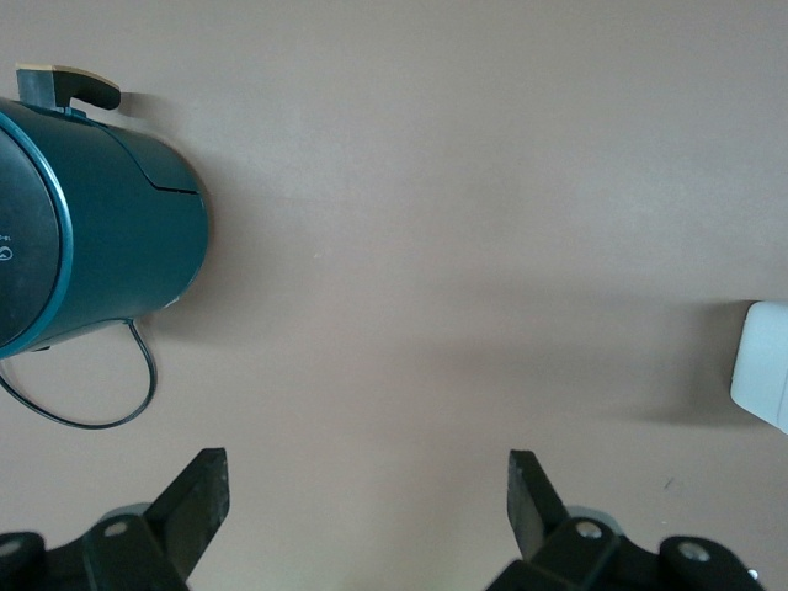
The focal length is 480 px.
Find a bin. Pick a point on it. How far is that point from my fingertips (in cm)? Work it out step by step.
Where the fingertips would meet: pixel (367, 481), depth ~ 16.4 cm
Bin: pixel (765, 381), depth ~ 55.4 cm
Ahead = object depth - fingertip depth = 55.4 - 16.4 = 39.0 cm
Right of the fingertips ~ 44.0 cm
Down from the fingertips ~ 3.2 cm
Distance = sqrt(ahead**2 + right**2 + down**2) = sqrt(39.0**2 + 44.0**2 + 3.2**2) = 58.9 cm
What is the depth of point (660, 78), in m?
0.566
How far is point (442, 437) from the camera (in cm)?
64.4
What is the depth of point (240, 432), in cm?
64.7
